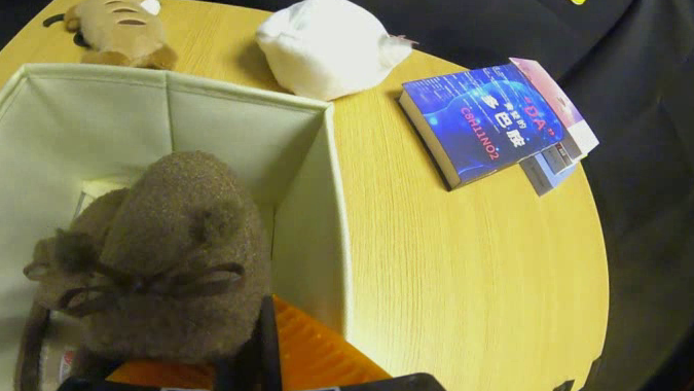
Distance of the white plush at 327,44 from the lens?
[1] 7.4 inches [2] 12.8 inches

2

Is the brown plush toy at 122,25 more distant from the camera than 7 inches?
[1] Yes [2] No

1

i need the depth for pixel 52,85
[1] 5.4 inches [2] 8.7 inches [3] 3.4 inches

1

